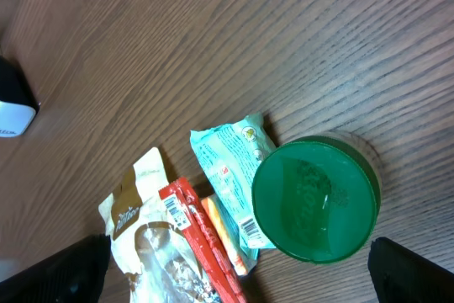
[request] Let me know the depth of the packet at (232, 146). Give it in m.
[reply] Around 0.223 m.
[request] Relative to my gripper, is the white barcode label at (172, 204) on the left or the right?
[reply] Left for the white barcode label at (172, 204).
[request] How much farther forward along the approach axis is the white barcode label at (172, 204) than the fingertips? Give it in m.
[reply] Still 0.133 m.
[request] How far do I shift left or right to line up with the packet at (232, 146)? Give it in m.
[reply] About 0.007 m left, I think.
